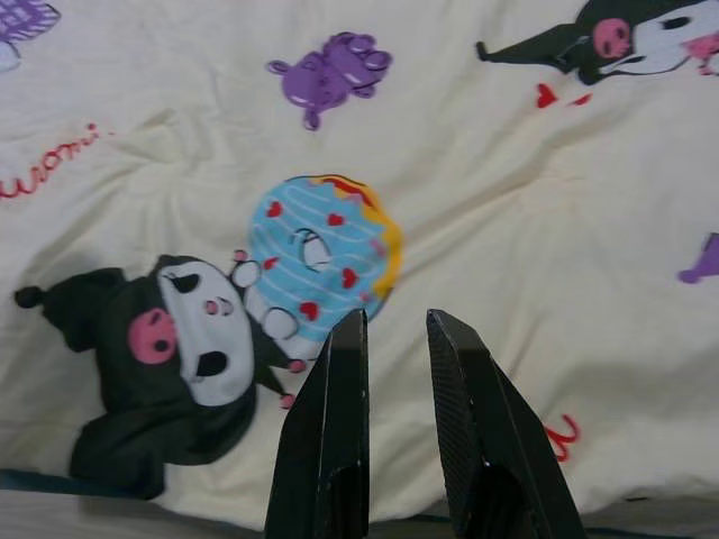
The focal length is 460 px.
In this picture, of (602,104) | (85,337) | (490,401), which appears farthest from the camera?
(602,104)

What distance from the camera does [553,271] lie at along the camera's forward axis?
31.9 cm

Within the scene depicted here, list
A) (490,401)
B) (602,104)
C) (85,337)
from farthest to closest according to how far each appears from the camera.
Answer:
(602,104) > (85,337) > (490,401)

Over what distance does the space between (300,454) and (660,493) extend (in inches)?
12.10

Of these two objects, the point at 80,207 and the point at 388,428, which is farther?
the point at 80,207

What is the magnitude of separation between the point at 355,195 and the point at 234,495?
0.230m

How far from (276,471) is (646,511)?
31.4 centimetres

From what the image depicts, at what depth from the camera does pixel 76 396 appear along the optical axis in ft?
1.091

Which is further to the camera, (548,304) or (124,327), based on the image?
(124,327)

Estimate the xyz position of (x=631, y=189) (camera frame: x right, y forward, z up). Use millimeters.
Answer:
(197, 334, 62)

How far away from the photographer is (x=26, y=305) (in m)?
0.348

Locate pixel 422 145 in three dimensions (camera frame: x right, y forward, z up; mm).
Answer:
(53, 387, 108)

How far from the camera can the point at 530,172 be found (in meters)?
0.361

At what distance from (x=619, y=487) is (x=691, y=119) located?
0.275 meters

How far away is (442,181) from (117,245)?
0.857ft

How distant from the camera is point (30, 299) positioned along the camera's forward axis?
34.8 cm

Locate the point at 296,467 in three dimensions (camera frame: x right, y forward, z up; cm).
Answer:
(-0.9, 6.8, -2.8)

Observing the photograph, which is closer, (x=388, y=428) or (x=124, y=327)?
(x=388, y=428)

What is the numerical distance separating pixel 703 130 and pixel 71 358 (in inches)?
19.54

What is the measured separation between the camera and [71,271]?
13.98 inches

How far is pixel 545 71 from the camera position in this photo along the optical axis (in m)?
0.406

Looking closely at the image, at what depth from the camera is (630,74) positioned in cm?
38.7

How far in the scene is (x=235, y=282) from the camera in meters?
0.339
